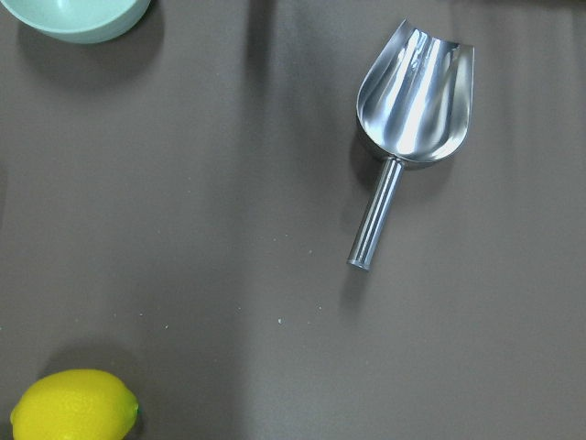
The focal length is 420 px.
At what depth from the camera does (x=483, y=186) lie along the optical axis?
38.5 cm

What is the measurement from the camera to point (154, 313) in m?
0.364

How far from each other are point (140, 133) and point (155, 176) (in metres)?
0.042

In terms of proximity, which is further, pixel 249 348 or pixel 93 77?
pixel 93 77

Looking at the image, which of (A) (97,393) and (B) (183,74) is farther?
(B) (183,74)

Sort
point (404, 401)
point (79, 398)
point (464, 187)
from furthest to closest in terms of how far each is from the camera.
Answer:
point (464, 187) > point (404, 401) > point (79, 398)

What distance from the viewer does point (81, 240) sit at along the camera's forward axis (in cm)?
37.0

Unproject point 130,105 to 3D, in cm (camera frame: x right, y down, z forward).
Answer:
(-14.9, -10.3, 38.6)

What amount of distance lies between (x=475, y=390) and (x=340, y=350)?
121 mm

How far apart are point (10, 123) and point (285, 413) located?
35.4 cm

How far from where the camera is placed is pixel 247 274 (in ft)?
1.215

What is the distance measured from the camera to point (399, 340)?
0.367m

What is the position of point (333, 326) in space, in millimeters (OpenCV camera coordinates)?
(34, 94, 367)

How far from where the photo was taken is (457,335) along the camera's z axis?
368 millimetres

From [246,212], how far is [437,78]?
0.207m

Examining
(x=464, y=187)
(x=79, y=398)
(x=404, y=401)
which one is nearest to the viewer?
(x=79, y=398)

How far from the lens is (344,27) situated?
40.1cm

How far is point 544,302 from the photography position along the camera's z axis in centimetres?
37.4

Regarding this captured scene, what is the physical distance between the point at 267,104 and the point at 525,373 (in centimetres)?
32.9

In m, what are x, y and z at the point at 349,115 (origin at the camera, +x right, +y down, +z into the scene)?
(0.051, -0.095, 0.390)

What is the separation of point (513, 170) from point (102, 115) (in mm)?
378

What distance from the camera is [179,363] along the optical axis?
360 millimetres

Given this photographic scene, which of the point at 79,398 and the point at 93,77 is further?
the point at 93,77
